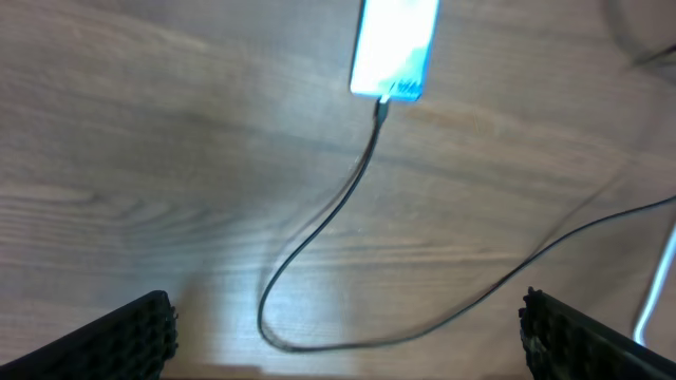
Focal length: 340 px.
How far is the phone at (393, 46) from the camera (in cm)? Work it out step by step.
Actual size ~ 7.5 cm
Edges: (357, 40), (429, 52)
Apparent size = sqrt((429 - 357)**2 + (52 - 40)**2) = 73 px
Distance from the camera = focal length * actual size / apparent size = 340 * 7.5 / 73 = 34.9 cm
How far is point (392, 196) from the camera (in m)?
0.386
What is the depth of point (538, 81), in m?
0.388
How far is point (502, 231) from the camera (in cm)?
42.8
